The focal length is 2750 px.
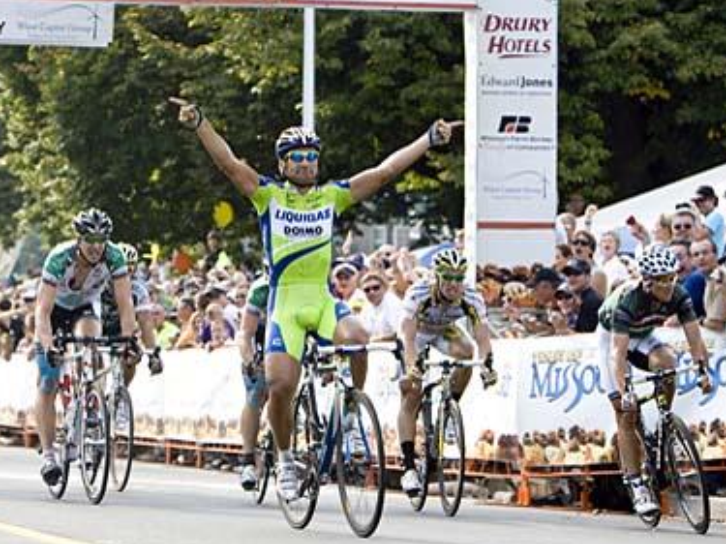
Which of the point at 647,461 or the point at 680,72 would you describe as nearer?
the point at 647,461

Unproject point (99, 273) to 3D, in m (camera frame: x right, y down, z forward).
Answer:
(-1.81, 0.01, 18.89)

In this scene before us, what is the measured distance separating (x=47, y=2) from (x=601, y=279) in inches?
306

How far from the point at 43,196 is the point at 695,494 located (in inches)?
1476

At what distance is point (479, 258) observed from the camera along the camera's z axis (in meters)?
28.6

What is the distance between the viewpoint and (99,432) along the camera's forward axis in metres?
18.5

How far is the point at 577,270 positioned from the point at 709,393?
2526mm

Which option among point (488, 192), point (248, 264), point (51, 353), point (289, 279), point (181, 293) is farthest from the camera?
point (248, 264)

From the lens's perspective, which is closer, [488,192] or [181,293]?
[488,192]

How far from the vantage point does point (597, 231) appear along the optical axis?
1158 inches

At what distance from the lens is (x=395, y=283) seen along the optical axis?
2631 cm

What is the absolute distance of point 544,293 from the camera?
23.0 metres

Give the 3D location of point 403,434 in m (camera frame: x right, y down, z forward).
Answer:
(0.28, 1.14, 19.22)

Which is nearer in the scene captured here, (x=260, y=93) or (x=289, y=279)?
(x=289, y=279)

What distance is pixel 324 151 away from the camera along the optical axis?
132 feet

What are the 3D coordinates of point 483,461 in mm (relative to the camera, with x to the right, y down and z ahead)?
(935, 1478, 21485)

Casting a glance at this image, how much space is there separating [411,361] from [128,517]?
3.04 m

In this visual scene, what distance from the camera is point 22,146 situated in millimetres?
56998

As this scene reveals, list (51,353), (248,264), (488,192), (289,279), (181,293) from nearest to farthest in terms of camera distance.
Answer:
(289,279) < (51,353) < (488,192) < (181,293) < (248,264)

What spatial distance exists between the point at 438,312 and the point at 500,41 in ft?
32.6

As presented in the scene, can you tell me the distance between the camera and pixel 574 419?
67.0 feet

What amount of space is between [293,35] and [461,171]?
3457 mm

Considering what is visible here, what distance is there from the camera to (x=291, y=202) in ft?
51.9
